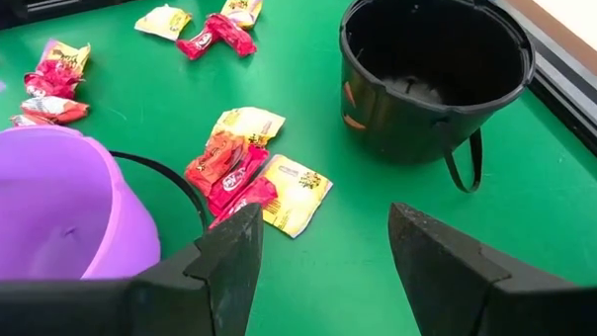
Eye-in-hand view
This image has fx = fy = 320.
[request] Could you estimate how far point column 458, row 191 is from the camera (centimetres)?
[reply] Looks like 36.7 cm.
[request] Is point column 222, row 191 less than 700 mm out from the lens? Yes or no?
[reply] Yes
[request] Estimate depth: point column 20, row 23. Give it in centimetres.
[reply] 51.8 cm from the camera.
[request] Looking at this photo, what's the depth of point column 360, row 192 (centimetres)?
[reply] That's 36.8 cm.
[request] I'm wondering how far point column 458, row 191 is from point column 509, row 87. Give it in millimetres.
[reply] It comes to 124 mm.
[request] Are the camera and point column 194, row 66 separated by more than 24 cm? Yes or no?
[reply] Yes
